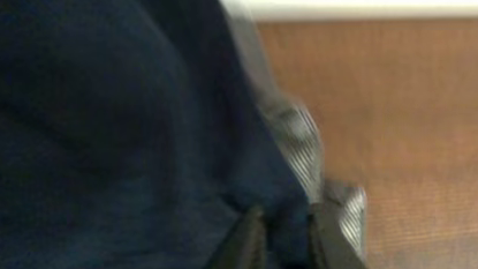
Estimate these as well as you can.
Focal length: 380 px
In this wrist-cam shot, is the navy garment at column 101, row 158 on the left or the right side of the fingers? left
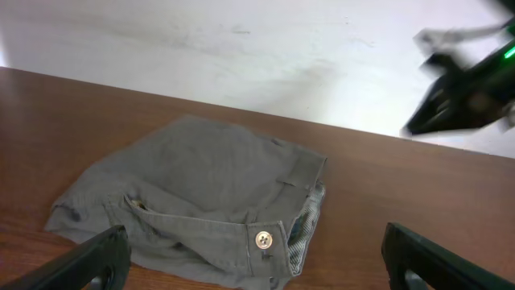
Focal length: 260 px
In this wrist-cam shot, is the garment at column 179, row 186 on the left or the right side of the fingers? left
